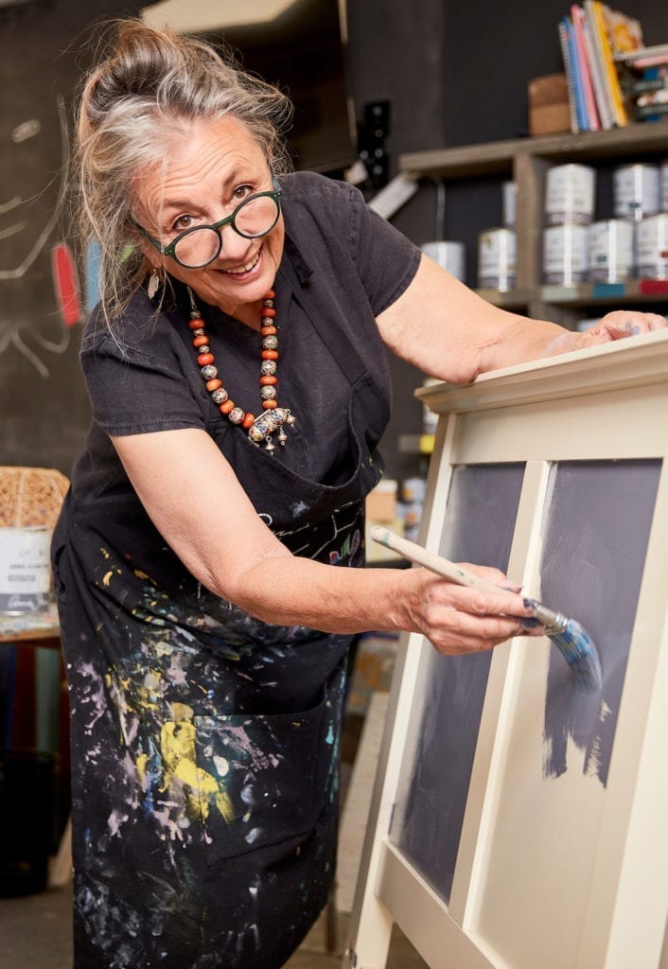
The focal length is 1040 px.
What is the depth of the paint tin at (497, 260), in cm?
320.5
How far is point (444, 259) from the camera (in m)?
3.396
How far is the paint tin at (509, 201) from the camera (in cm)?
325.4
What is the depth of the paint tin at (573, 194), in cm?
302.1
